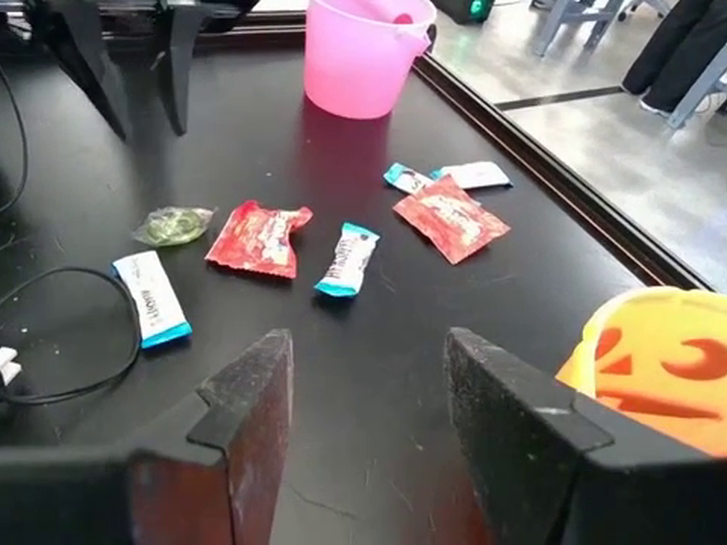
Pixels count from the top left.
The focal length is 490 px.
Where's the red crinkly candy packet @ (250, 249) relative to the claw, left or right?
For alignment with the red crinkly candy packet @ (250, 249), the direction of travel is left.
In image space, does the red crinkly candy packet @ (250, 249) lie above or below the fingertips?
In the image, the red crinkly candy packet @ (250, 249) is above the fingertips.
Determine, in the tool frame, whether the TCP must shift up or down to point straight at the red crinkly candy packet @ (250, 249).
To aim directly at the red crinkly candy packet @ (250, 249), the end effector must shift, in its own frame, down.
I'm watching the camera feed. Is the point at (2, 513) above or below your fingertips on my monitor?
In the 2D image, the point at (2, 513) is below the fingertips.
